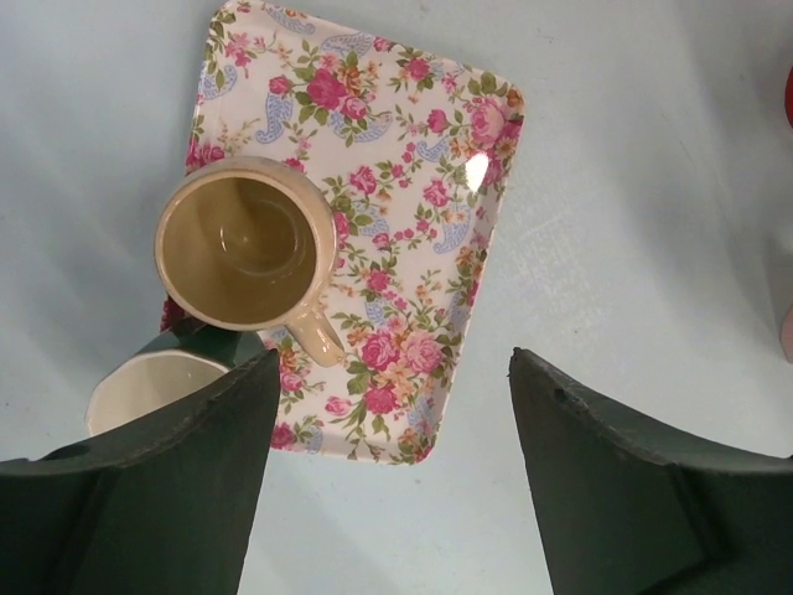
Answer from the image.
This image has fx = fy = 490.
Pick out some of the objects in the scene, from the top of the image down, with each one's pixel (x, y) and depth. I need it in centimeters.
1. floral tray: [410, 150], 34.1 cm
2. beige mug: [244, 243], 32.1 cm
3. dark green mug: [184, 360], 23.7 cm

